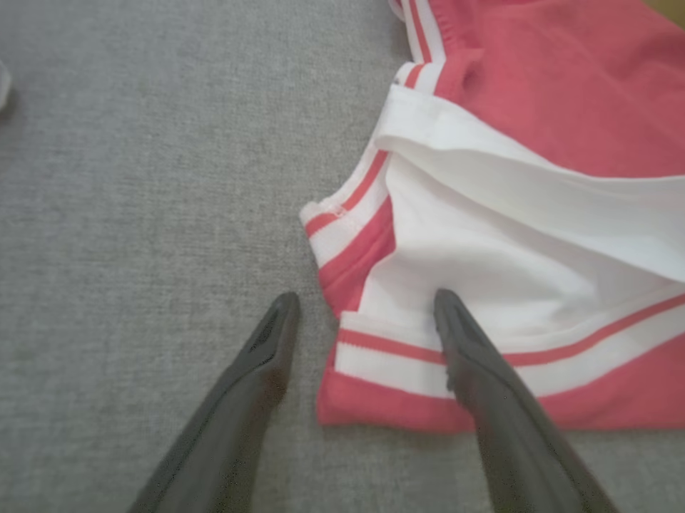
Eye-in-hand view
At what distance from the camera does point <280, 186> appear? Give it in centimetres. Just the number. 11.3
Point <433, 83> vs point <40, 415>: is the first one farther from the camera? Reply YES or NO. YES
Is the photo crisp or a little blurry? A little blurry.
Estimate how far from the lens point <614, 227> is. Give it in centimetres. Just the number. 9.9
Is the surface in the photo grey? Yes, it is grey.
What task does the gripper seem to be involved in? Handling or folding fabric.
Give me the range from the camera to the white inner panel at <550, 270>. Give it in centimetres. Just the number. 10.1
